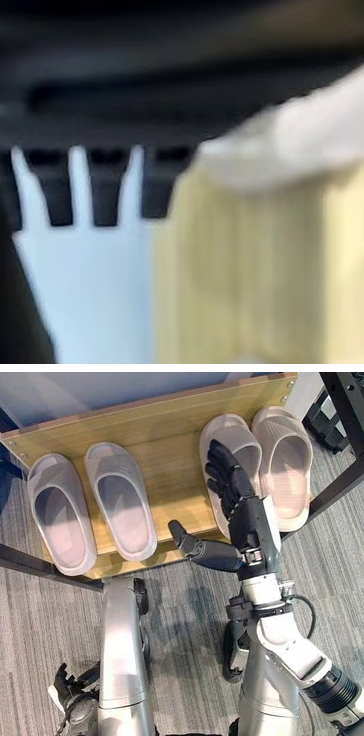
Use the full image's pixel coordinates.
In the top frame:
Along the camera's viewing axis, pixel (173, 180) is 4.8in out.
Along the camera's viewing axis, pixel (117, 189) is 5.7in out.
Along the camera's viewing axis, pixel (259, 13) is 2.1in out.
Along the camera's viewing axis, pixel (17, 341) is 2.5in out.
Along the camera's viewing axis, pixel (183, 156) is 4.2in out.
